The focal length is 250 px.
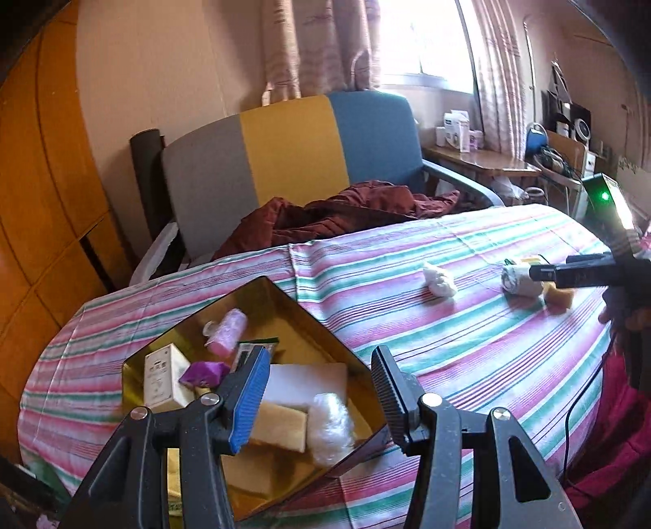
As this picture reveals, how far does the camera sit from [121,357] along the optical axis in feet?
1.17

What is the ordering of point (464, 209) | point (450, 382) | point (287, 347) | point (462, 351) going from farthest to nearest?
1. point (464, 209)
2. point (287, 347)
3. point (462, 351)
4. point (450, 382)

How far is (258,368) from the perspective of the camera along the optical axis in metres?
0.10

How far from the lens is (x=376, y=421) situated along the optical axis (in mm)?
230

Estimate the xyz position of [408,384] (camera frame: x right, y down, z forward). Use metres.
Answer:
(0.032, 0.036, 0.081)

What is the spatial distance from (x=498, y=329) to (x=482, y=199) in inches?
24.72

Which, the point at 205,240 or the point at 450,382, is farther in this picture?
the point at 205,240

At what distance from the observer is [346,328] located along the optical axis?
0.34 m

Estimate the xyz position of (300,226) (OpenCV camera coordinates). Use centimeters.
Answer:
(-5.3, -15.6, 66.4)

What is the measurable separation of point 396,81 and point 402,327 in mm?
1398

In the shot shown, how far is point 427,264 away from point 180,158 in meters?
1.02

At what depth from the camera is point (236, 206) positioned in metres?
0.95

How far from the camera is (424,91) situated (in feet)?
3.40

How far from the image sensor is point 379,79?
0.86 metres

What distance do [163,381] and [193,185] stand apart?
0.89 m

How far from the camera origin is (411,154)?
952 mm

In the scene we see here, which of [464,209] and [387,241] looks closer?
[387,241]

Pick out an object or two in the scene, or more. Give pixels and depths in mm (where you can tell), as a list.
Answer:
- wooden cabinet [36, 212]
- white tuft [441, 281]: 340 mm
- gold-lined box [298, 327]: 344 mm
- yellow sponge [276, 425]: 180 mm
- purple wrapper [202, 374]: 265 mm
- pink roll [228, 331]: 320 mm
